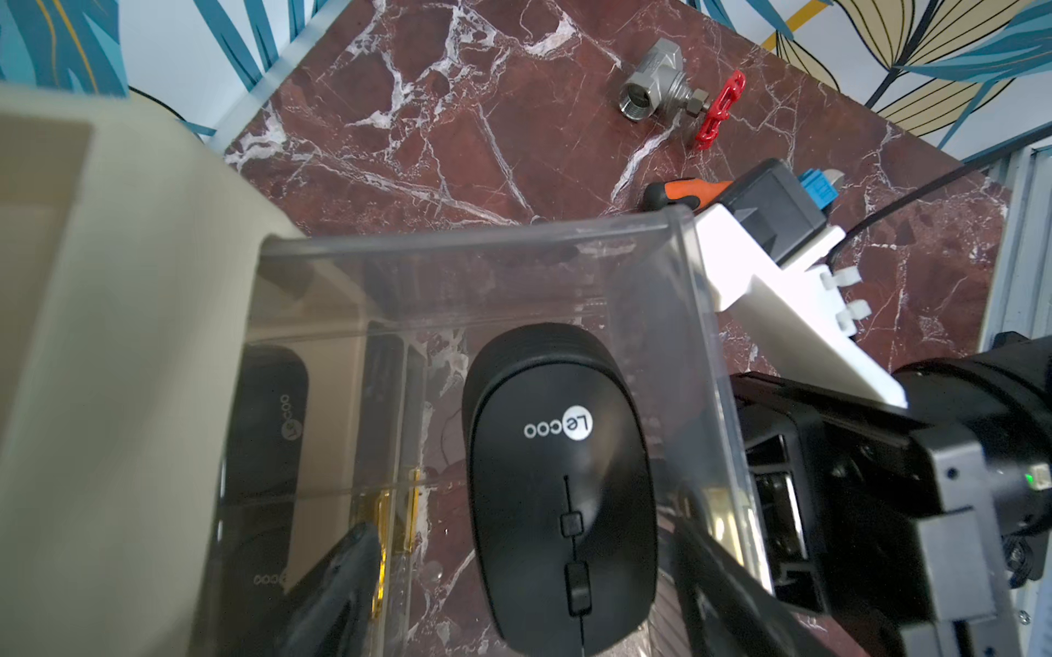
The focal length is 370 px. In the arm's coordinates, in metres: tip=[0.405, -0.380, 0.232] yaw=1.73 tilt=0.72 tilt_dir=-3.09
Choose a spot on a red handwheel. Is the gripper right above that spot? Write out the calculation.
Red handwheel: at (729, 97)
Going straight down, the gripper lands at: (498, 461)
Error right in the picture ~ 0.198 m
Error up in the picture ~ 0.292 m
Picture right, in the arm's axes = (cos(yaw), sin(yaw)) = (cos(1.73), sin(1.73)) = (-0.159, 0.987)
Picture up, in the arm's axes = (-sin(yaw), cos(yaw)) = (-0.987, -0.159)
Move = error right * picture right + error up * picture up = 0.198 * (-0.159, 0.987) + 0.292 * (-0.987, -0.159) = (-0.320, 0.149) m
Target = tip + move = (0.405, -0.380) + (-0.320, 0.149) = (0.085, -0.231) m
Distance to move = sqrt((-0.320)**2 + 0.149**2) = 0.353 m
Lined up (within 0.02 m)? 0.353 >= 0.02, so no
